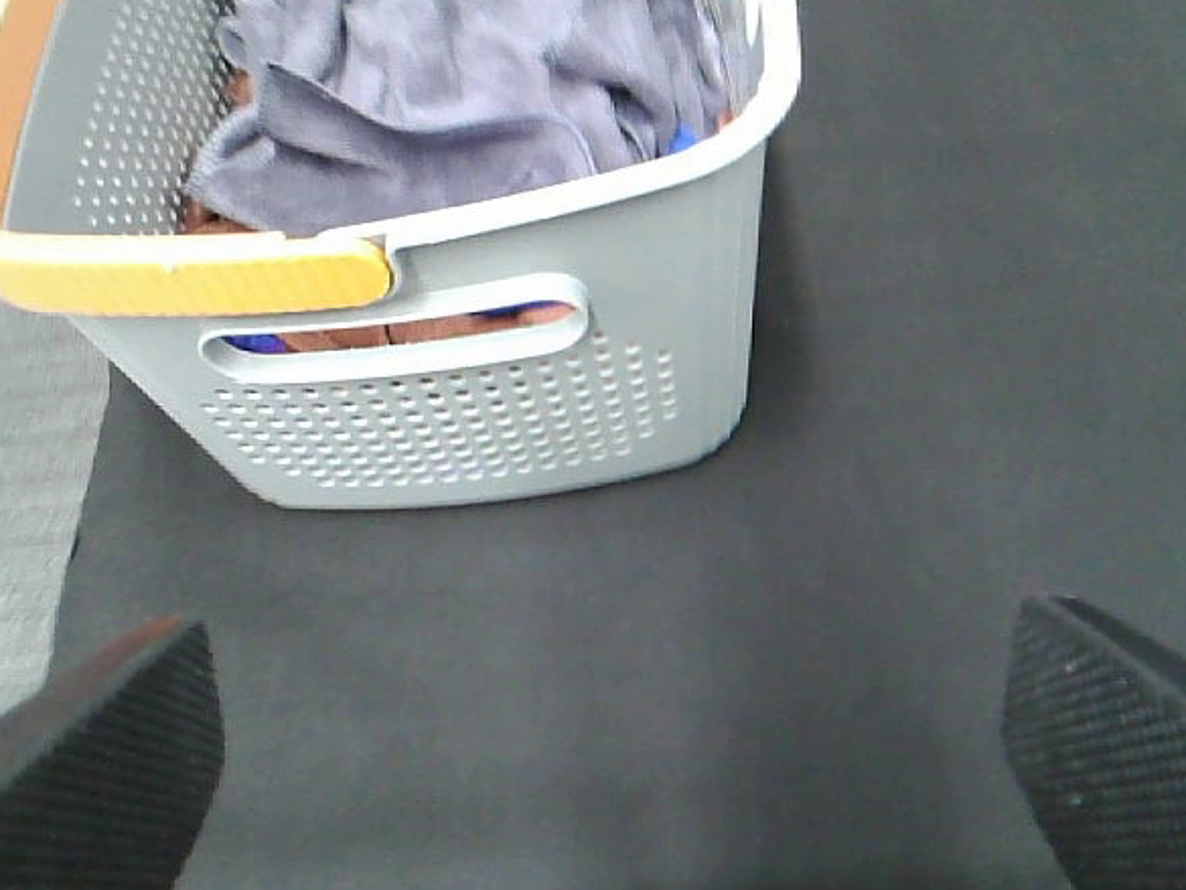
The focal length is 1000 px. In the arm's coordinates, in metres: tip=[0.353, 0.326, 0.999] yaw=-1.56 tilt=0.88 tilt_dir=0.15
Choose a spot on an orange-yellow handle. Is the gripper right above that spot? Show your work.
Orange-yellow handle: at (167, 276)
Going straight down, the gripper lands at: (717, 872)
Error right in the image ≈ -0.133 m
Error up in the image ≈ 0.134 m
Image right, in the arm's axes = (cos(yaw), sin(yaw)) = (cos(-1.56), sin(-1.56)) = (0.011, -1.000)
Image up, in the arm's axes = (-sin(yaw), cos(yaw)) = (1.000, 0.011)
Move = error right · image right + error up · image up = -0.133 · (0.011, -1.000) + 0.134 · (1.000, 0.011) = (0.133, 0.134) m
New position = tip + move = (0.353, 0.326) + (0.133, 0.134) = (0.486, 0.460) m
Length of the move = √(0.133² + 0.134²) = 0.189 m
Lined up (within 0.02 m)? 0.189 ≥ 0.02, so no
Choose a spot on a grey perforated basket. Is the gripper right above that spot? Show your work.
Grey perforated basket: at (471, 406)
Going straight down, the gripper lands at: (717, 872)
Error right in the image ≈ -0.075 m
Error up in the image ≈ 0.145 m
Image right, in the arm's axes = (cos(yaw), sin(yaw)) = (cos(-1.56), sin(-1.56)) = (0.011, -1.000)
Image up, in the arm's axes = (-sin(yaw), cos(yaw)) = (1.000, 0.011)
Move = error right · image right + error up · image up = -0.075 · (0.011, -1.000) + 0.145 · (1.000, 0.011) = (0.144, 0.077) m
New position = tip + move = (0.353, 0.326) + (0.144, 0.077) = (0.497, 0.403) m
Length of the move = √(0.144² + 0.077²) = 0.163 m
Lined up (within 0.02 m)? 0.163 ≥ 0.02, so no
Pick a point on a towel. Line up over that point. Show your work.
Towel: at (451, 76)
Going straight down, the gripper lands at: (717, 872)
Error right in the image ≈ -0.106 m
Error up in the image ≈ 0.346 m
Image right, in the arm's axes = (cos(yaw), sin(yaw)) = (cos(-1.56), sin(-1.56)) = (0.011, -1.000)
Image up, in the arm's axes = (-sin(yaw), cos(yaw)) = (1.000, 0.011)
Move = error right · image right + error up · image up = -0.106 · (0.011, -1.000) + 0.346 · (1.000, 0.011) = (0.345, 0.110) m
New position = tip + move = (0.353, 0.326) + (0.345, 0.110) = (0.698, 0.436) m
Length of the move = √(0.345² + 0.110²) = 0.362 m
Lined up to begin with (within 0.02 m)? 0.362 ≥ 0.02, so no
